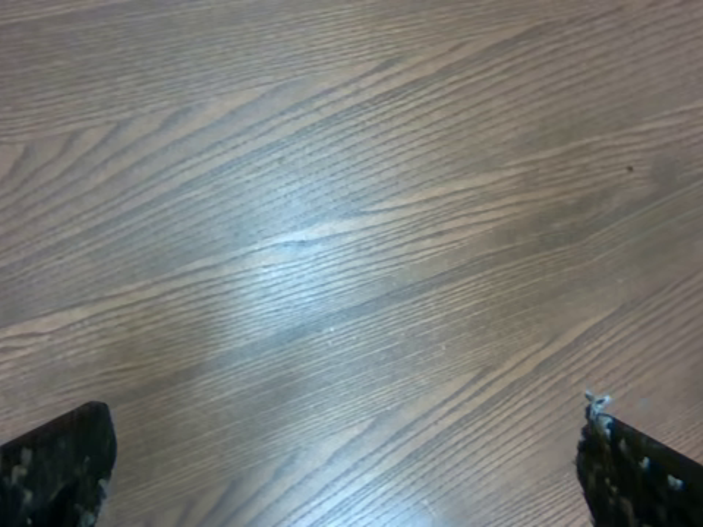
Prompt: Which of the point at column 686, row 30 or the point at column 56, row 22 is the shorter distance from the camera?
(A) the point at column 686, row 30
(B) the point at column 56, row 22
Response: (B) the point at column 56, row 22

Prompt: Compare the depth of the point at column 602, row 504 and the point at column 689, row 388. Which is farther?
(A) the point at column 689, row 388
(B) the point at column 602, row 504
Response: (A) the point at column 689, row 388

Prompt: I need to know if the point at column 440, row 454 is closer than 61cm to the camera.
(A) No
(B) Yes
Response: (B) Yes

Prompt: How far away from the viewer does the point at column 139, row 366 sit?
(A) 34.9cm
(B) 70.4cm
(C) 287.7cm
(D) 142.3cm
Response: (A) 34.9cm

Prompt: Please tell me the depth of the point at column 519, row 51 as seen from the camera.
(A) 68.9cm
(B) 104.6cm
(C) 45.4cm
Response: (C) 45.4cm

